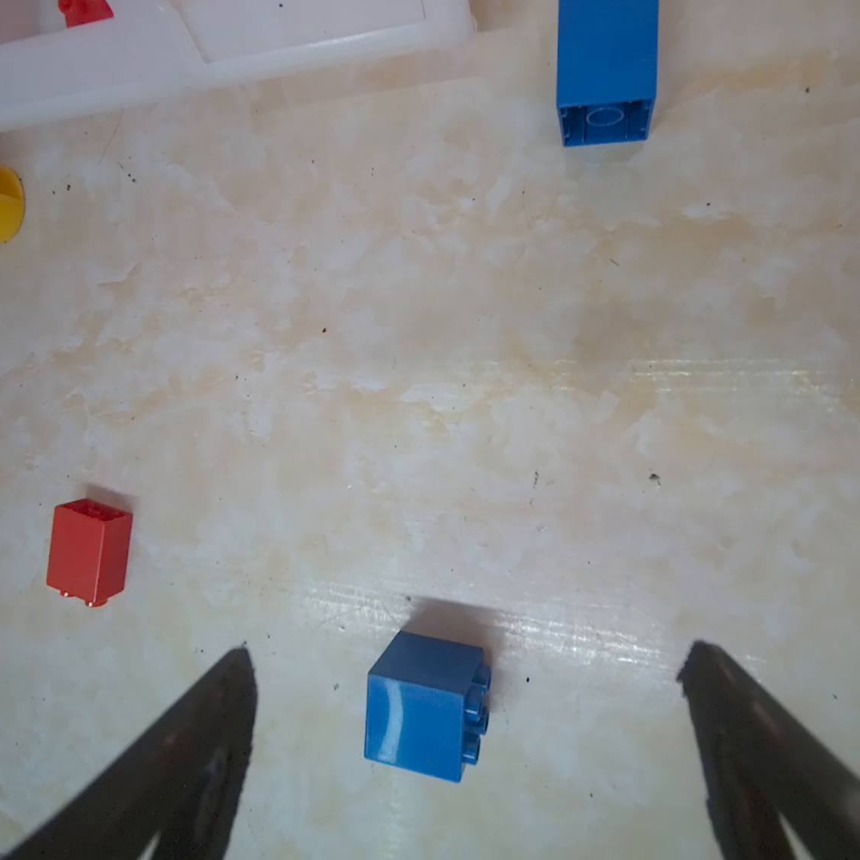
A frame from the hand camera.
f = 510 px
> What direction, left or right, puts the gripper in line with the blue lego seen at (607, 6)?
right
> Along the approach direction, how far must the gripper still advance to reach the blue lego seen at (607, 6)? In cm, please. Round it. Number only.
14
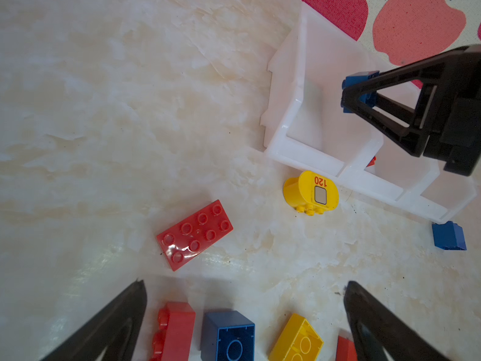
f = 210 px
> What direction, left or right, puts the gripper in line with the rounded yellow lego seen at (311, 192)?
right
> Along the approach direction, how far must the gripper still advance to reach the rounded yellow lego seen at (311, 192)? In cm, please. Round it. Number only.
14
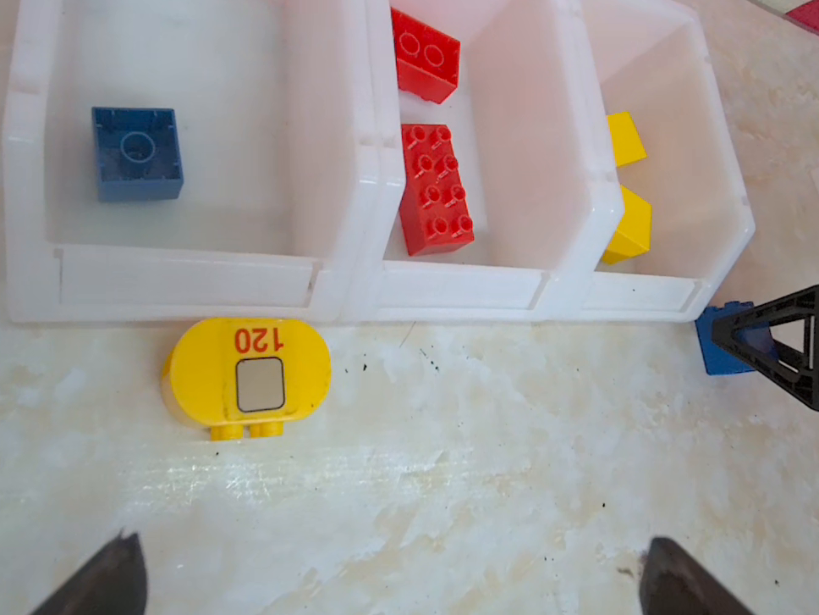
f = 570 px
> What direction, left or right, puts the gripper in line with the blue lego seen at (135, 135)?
left
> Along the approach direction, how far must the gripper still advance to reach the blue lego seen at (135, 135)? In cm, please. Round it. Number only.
17
